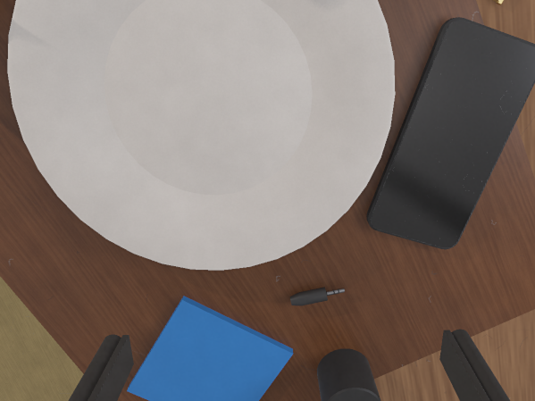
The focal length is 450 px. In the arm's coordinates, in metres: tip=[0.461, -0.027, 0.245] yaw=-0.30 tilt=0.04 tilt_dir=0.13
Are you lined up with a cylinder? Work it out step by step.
Cylinder: pixel (348, 390)
Where the gripper would land: (276, 193)
Gap right in the picture ≈ 0.048 m
Gap up in the picture ≈ -0.136 m
Picture right, in the arm's axes = (cos(yaw), sin(yaw)) = (cos(-0.30), sin(-0.30)) = (0.955, -0.296)
Picture up, in the arm's axes = (-sin(yaw), cos(yaw)) = (0.296, 0.955)
Move = gap right * picture right + gap up * picture up = 0.048 * (0.955, -0.296) + (-0.136) * (0.296, 0.955) = (0.006, -0.144) m
Goal = tip + move = (0.461, -0.027) + (0.006, -0.144) = (0.467, -0.171) m
Distance to move = sqrt(0.006^2 + (-0.144)^2) = 0.144 m
Lined up (within 0.02 m)? 0.144 >= 0.02, so no
